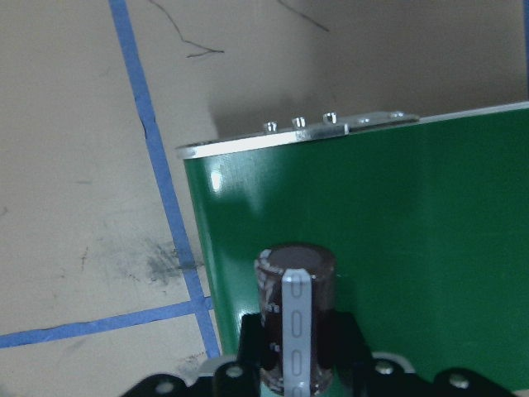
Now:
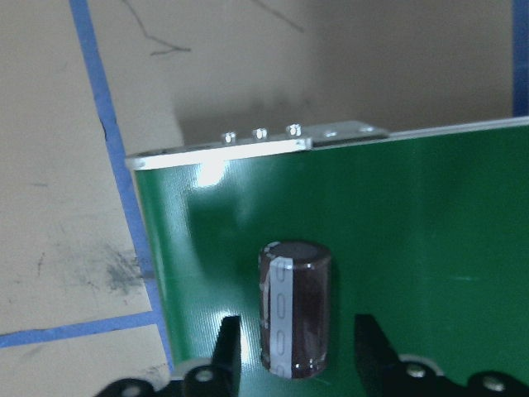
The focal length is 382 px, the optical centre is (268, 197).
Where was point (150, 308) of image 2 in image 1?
[188, 298]
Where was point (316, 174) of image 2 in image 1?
[354, 157]
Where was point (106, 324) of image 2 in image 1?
[146, 315]
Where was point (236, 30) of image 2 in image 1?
[267, 30]
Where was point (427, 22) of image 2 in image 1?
[446, 16]
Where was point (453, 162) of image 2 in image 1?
[480, 142]
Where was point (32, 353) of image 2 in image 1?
[76, 345]
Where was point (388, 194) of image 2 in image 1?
[420, 174]
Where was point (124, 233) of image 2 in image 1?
[163, 226]
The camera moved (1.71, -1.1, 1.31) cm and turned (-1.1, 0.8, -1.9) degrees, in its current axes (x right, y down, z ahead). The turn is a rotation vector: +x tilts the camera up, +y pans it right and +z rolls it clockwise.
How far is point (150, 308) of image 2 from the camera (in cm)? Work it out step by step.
Same point in image 1: (188, 298)
Lens distortion: small
Without the rotation = (188, 298) rotated by (1.1, -0.8, 1.9) degrees = (180, 288)
Shift in x = 180 - 150 = 30 px
Pixels from centre = 180 - 268 = -88 px
Depth = (focal length × move right - pixels from centre × move ahead) / shift = (382 × 1.71 - (-88) × 1.31) / 30 = (653.22 - (-115.28)) / 30 = 768.5 / 30 = 25.6 cm
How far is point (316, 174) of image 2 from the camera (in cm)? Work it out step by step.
Same point in image 1: (354, 157)
Lens distortion: small
Without the rotation = (354, 157) rotated by (1.1, -0.8, 1.9) degrees = (350, 152)
Shift in x = 350 - 316 = 34 px
Pixels from centre = 350 - 268 = 82 px
Depth = (focal length × move right - pixels from centre × move ahead) / shift = (382 × 1.71 - 82 × 1.31) / 34 = (653.22 - 107.42) / 34 = 545.8 / 34 = 16.1 cm
